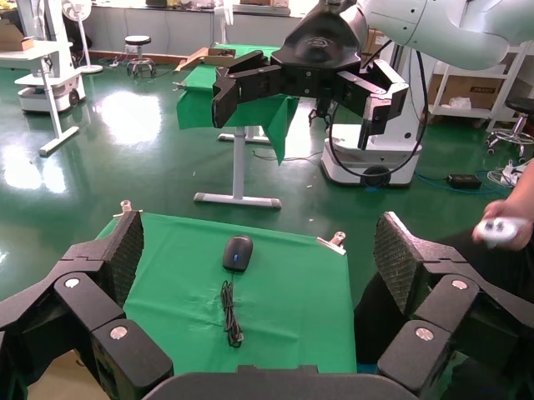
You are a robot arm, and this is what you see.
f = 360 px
would the black mouse at pixel (239, 245) be more than 29 mm across
Answer: yes
Distance between the black mouse at pixel (239, 245) and the green cloth at pixel (294, 308) please
Answer in a sentence.
Answer: As the crow flies, the black mouse at pixel (239, 245) to the green cloth at pixel (294, 308) is 185 mm.
